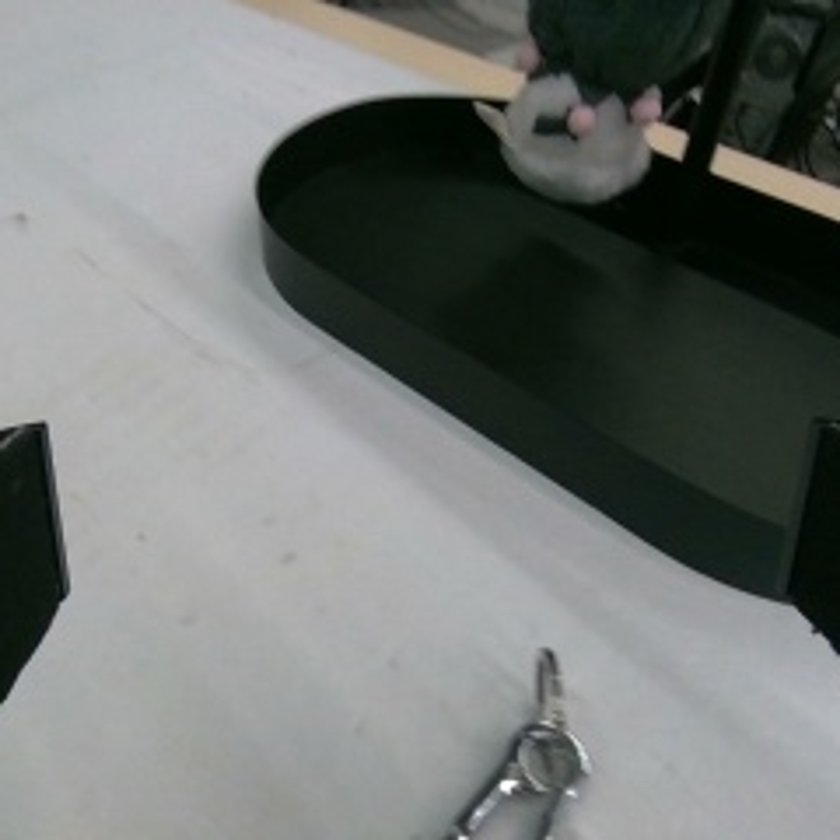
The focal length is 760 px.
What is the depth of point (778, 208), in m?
0.292
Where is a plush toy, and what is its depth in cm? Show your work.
Pixel: (603, 47)
Edge pixels: (528, 42), (659, 109)
Span in pixels = sqrt((659 - 528)^2 + (109 - 42)^2) = 147 px
True span: about 5.3 cm
Depth = focal length * true span / span in pixels = 760 * 5.3 / 147 = 27.4 cm
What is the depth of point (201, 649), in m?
0.202
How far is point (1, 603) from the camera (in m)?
0.077
